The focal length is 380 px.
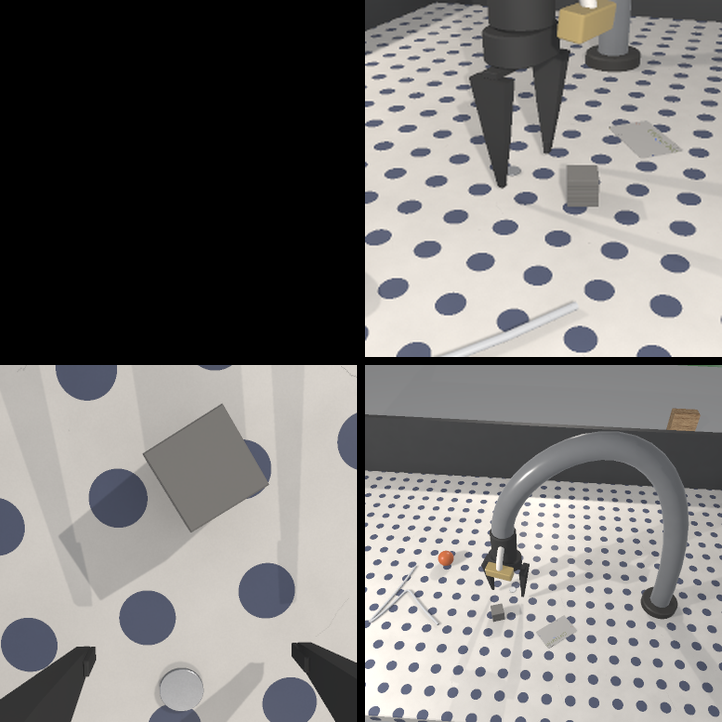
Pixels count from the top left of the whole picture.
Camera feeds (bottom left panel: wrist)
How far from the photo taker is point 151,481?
0.493ft

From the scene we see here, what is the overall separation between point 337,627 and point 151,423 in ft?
0.366

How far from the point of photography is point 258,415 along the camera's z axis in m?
0.148

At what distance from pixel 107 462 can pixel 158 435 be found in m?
0.022

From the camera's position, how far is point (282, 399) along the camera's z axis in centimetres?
14.8

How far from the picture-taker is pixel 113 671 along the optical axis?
159 millimetres

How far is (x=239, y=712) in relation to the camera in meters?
0.163

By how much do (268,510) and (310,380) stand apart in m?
0.051

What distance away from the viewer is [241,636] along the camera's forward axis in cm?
15.9

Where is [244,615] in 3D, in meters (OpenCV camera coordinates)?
(0.027, 0.029, 0.158)

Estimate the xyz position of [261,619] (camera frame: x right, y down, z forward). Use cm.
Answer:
(3.4, 3.1, 15.8)

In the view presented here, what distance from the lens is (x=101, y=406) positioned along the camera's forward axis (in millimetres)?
146

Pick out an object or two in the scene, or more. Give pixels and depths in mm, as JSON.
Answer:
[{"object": "coin", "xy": [181, 689], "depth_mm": 159}, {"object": "cube", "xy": [205, 468], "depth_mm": 121}]

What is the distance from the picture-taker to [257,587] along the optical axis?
157mm

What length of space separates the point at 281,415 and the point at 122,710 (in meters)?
0.136
